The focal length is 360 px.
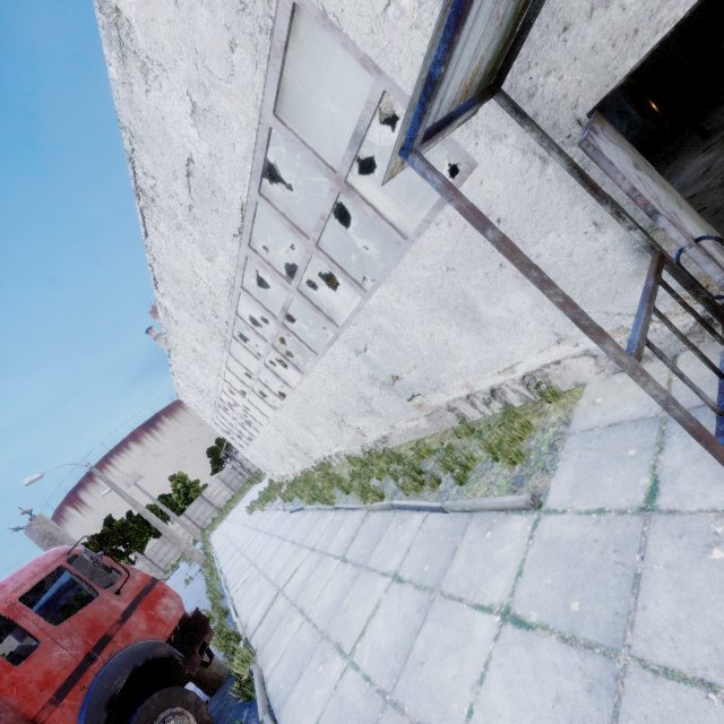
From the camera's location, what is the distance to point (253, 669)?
5.71m

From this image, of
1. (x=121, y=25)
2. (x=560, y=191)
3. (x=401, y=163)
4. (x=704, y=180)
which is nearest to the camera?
(x=401, y=163)

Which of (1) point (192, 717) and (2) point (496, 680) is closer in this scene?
(2) point (496, 680)

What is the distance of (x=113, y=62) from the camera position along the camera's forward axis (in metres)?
5.35

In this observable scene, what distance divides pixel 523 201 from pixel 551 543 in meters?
3.12

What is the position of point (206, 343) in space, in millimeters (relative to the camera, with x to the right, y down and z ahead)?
(-4988, -599, 11609)

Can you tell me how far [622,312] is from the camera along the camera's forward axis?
3.61m

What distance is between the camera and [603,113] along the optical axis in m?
7.81

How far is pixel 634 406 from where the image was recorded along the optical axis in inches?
139

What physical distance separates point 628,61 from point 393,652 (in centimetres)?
542

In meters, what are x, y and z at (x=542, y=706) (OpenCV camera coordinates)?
(1.15, 2.20, 2.32)

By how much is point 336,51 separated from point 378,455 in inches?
354

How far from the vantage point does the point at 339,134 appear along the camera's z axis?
11.1m

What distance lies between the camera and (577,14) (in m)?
2.46

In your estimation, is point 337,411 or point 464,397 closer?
point 464,397

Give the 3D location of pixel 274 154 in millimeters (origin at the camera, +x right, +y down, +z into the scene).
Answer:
(-2178, -5156, 8992)

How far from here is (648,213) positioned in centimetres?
202

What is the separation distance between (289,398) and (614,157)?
9.73 metres

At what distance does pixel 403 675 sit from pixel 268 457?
51.2ft

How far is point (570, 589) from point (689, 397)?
1.92 m

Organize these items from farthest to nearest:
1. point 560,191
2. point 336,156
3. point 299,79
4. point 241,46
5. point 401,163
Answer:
1. point 336,156
2. point 299,79
3. point 241,46
4. point 560,191
5. point 401,163

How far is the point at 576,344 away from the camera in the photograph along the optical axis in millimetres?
4141

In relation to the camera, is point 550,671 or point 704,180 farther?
point 704,180
